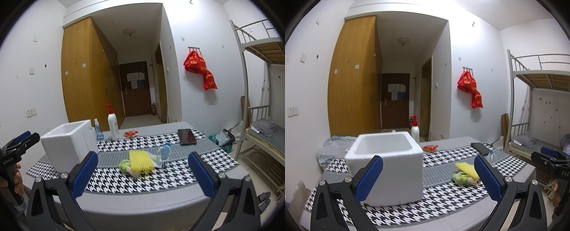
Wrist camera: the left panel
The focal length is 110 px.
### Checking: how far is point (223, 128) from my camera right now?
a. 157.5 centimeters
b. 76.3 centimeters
a

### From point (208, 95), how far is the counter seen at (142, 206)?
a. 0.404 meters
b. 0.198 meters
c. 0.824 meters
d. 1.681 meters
d

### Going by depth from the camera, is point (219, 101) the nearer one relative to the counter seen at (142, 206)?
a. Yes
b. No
b

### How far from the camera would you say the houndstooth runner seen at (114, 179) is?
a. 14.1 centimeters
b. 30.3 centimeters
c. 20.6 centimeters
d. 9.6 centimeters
b

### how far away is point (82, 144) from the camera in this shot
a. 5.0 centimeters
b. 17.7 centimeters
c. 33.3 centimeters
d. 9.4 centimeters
c

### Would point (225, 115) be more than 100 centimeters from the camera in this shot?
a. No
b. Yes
b

